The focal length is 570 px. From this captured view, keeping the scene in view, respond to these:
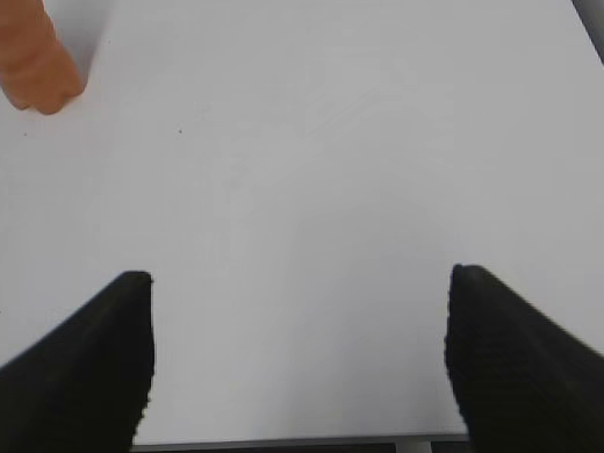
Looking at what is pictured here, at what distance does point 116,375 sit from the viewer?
0.332 feet

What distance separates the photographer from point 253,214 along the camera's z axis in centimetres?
42.5

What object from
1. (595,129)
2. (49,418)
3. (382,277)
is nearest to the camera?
(49,418)

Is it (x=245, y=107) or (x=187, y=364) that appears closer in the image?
(x=187, y=364)

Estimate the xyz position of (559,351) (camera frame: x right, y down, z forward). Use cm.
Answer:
(3.8, 1.8, 8.6)

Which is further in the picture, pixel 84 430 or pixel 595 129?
pixel 595 129

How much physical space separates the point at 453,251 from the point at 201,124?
0.751 ft

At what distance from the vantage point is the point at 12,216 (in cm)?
43.1

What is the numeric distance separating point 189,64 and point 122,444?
0.46 meters

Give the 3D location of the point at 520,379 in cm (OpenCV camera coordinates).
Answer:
(3.3, 2.3, 8.7)

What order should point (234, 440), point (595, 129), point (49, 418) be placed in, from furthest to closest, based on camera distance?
point (595, 129) → point (234, 440) → point (49, 418)

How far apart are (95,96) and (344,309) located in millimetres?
293

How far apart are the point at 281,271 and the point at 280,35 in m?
0.25

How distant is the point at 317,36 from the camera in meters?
0.53

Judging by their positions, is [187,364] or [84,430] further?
[187,364]

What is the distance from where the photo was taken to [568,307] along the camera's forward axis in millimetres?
377

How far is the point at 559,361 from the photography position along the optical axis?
8.3cm

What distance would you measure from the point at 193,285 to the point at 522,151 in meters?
0.27

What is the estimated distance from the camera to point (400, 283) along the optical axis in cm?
38.9

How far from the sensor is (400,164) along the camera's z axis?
0.45 meters

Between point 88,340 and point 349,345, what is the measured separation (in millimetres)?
290

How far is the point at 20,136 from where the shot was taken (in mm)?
475

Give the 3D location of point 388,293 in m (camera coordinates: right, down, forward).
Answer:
(0.058, 0.045, 0.386)
